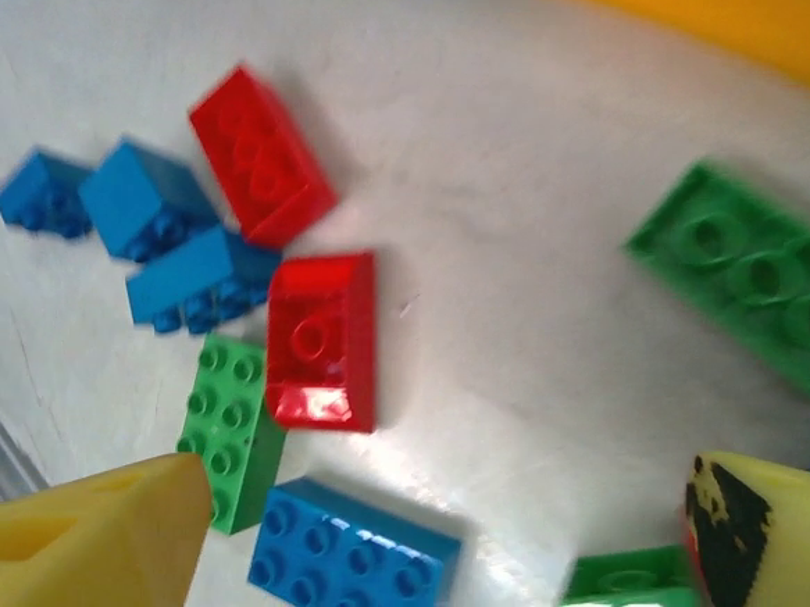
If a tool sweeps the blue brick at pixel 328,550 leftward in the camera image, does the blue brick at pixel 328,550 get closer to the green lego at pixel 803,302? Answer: No.
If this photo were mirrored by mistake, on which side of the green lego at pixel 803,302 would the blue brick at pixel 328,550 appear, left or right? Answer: Right.
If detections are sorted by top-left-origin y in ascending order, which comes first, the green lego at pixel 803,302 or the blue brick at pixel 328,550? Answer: The green lego.
